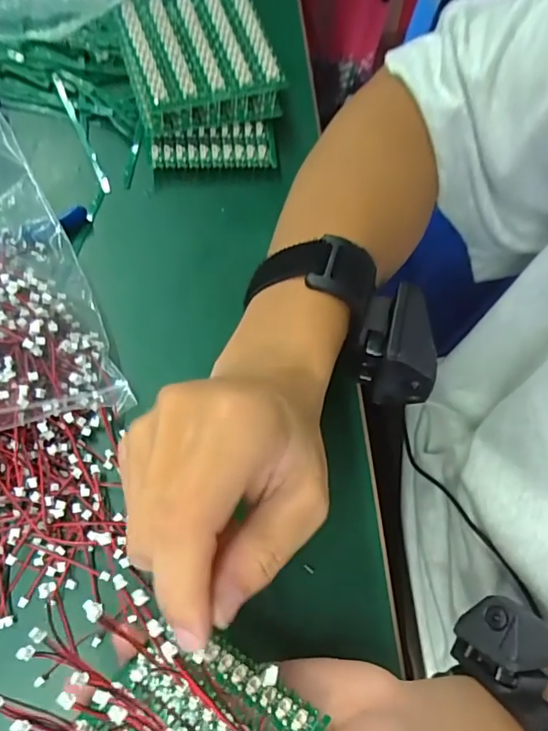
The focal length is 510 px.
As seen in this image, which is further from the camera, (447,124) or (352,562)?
(447,124)

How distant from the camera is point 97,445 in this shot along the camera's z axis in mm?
281

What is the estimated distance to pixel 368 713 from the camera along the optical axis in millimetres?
181

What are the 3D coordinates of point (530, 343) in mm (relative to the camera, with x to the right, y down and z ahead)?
(165, -9, 343)

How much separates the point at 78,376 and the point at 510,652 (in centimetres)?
25.4

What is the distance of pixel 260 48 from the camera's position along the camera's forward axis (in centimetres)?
37.1

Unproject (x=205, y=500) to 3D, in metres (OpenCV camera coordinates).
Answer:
(-0.020, 0.040, 0.142)

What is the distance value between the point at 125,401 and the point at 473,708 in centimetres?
23.4

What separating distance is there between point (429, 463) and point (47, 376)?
28.9 cm

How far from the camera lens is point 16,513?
250mm

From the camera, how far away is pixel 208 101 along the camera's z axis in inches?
14.04

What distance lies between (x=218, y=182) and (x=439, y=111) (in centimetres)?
13.9

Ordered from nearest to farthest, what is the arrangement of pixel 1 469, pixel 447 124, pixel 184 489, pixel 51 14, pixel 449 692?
pixel 184 489 → pixel 449 692 → pixel 1 469 → pixel 447 124 → pixel 51 14

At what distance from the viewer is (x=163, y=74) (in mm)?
355

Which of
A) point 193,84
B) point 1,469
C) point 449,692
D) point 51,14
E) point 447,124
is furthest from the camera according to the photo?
point 51,14

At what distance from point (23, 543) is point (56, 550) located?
0.057ft

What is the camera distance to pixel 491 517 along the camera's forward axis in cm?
32.4

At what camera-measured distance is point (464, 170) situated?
1.015ft

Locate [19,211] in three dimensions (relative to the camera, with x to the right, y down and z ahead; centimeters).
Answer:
(-15.3, -8.6, 32.8)

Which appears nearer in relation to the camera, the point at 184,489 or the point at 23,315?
the point at 184,489

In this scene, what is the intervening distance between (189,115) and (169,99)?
14 millimetres

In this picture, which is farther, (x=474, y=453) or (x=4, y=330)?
(x=474, y=453)

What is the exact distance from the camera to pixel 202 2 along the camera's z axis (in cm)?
38.2
